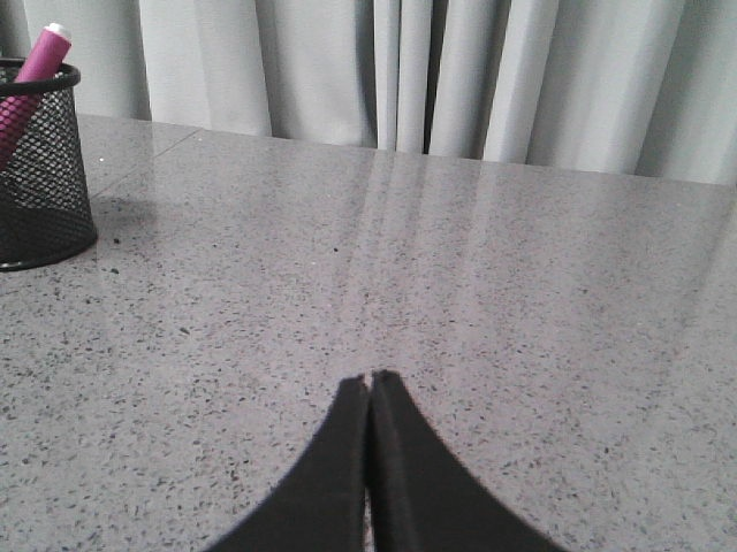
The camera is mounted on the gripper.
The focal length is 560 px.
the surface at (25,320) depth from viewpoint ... 26.7 centimeters
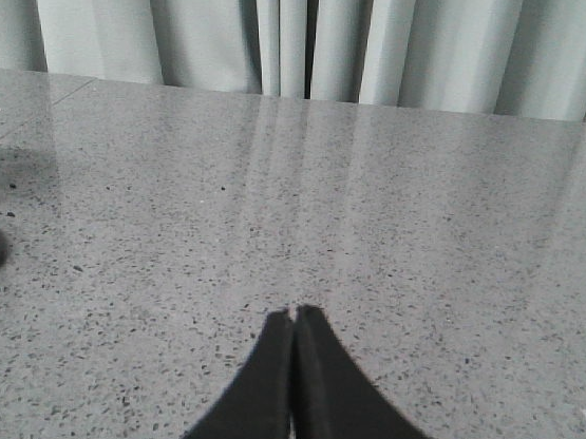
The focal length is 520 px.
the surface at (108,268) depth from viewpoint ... 27.0 centimeters
